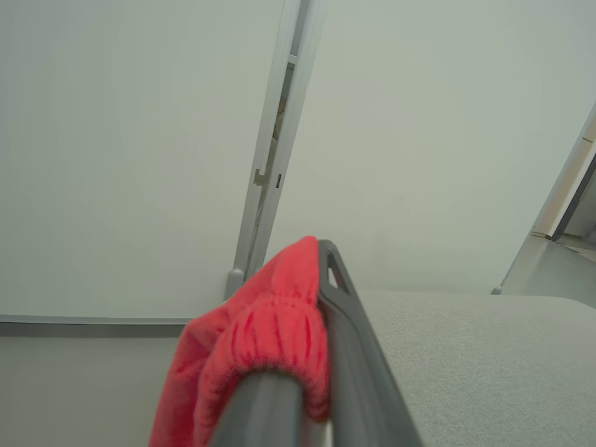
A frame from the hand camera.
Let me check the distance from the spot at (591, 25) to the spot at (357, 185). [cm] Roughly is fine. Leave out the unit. 79
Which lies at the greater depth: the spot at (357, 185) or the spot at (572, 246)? spot at (572, 246)
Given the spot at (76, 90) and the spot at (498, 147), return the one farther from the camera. spot at (498, 147)
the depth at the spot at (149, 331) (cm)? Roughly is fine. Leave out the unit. 85
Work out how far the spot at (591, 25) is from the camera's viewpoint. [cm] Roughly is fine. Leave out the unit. 80
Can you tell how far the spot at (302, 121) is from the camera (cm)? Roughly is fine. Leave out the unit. 71
